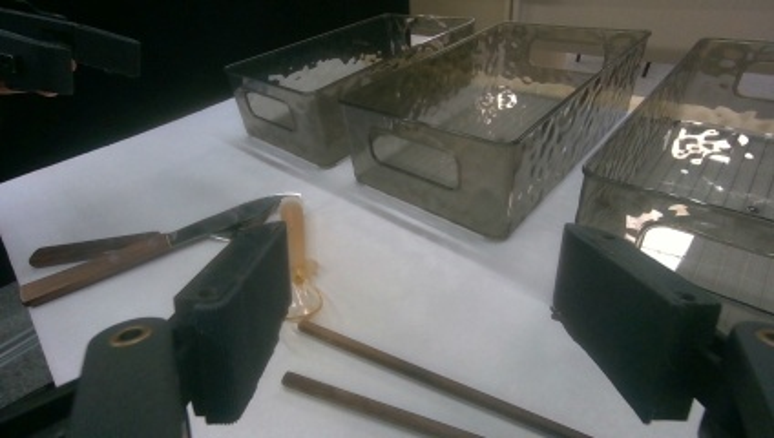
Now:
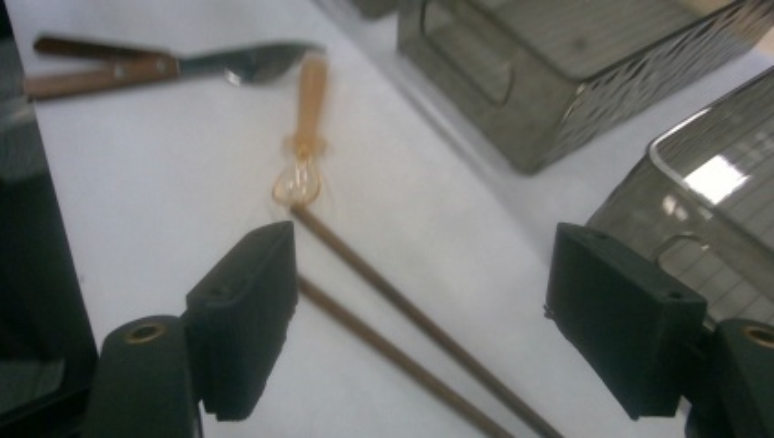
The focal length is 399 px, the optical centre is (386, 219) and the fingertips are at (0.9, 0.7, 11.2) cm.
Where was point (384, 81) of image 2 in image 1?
[353, 205]
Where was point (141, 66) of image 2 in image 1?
[134, 248]
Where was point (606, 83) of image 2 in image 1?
[532, 143]
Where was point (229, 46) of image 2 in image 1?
[211, 215]
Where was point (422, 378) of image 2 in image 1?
out of view
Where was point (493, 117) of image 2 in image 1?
[455, 202]
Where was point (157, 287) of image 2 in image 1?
out of view
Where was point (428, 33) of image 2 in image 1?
[380, 160]
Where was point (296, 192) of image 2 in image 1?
[300, 309]
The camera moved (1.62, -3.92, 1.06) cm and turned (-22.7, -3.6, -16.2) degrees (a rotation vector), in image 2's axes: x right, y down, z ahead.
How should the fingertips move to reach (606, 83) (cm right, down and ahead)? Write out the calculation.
Same point in image 1: (532, 143)
Lens distortion: small
Corrected for the turn = (532, 143) rotated by (22.7, 3.6, 16.2) degrees = (629, 13)
Disparity in y = 13 - 83 = -70 px
Pixels from centre = 13 - 219 = -206 px
Depth = (focal length * move down - pixels from centre * move ahead) / disparity = (399 * (-3.92) - (-206) * 1.06) / (-70) = (-1564.08 - (-218.36)) / (-70) = -1345.72 / (-70) = 19.2 cm
Right of the camera: about 10.8 cm
Down from the camera: about -6.6 cm
Offset = (right, down, depth) - fingertips = (10.8, -6.6, 19.2) - (0.9, 0.7, 11.2) = (9.9, -7.3, 8.0) cm
Between the fingers? no
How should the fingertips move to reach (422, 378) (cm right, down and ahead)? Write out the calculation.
Same point in image 1: out of view, so can't triangulate
Depth: about 18.8 cm
Right of the camera = (x - centre x) * depth / focal length = (422 - 386) * 18.8 / 399 = 1.7 cm
Down from the camera = (y - centre y) * depth / focal length = (378 - 219) * 18.8 / 399 = 7.5 cm
Offset = (right, down, depth) - fingertips = (1.7, 7.5, 18.8) - (0.9, 0.7, 11.2) = (0.8, 6.8, 7.6) cm
Between the fingers? no
